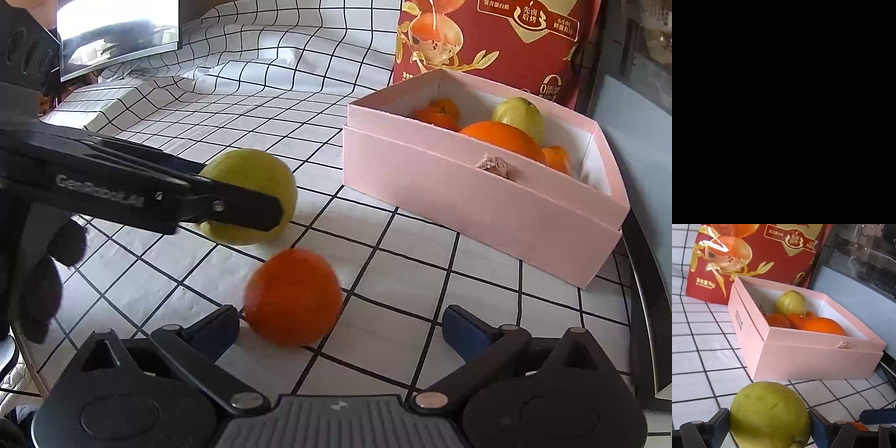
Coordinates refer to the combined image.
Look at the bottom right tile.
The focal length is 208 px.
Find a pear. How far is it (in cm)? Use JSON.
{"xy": [770, 425], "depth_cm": 11.5}
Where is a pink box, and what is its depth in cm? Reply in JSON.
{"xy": [811, 357], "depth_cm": 23.7}
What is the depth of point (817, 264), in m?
0.440
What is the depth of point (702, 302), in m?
0.372
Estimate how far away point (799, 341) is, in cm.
21.7
